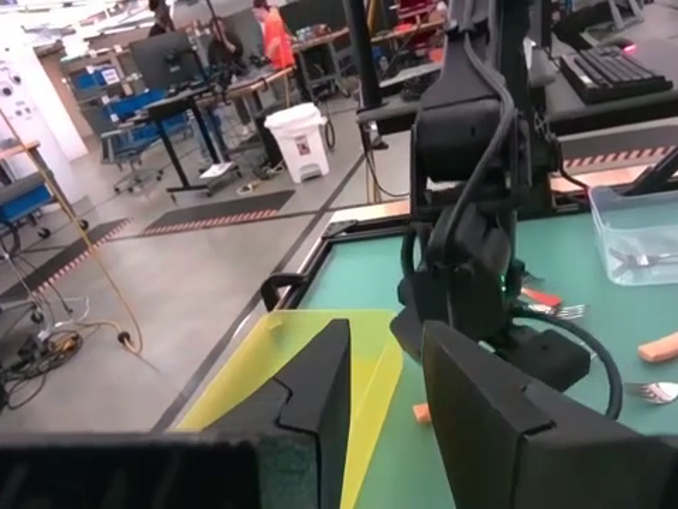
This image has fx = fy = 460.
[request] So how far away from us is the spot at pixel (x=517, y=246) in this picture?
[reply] Depth: 2.2 feet.
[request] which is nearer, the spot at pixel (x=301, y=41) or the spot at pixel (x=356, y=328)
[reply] The spot at pixel (x=356, y=328) is nearer.
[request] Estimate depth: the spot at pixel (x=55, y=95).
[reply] Its depth is about 18.3 feet.
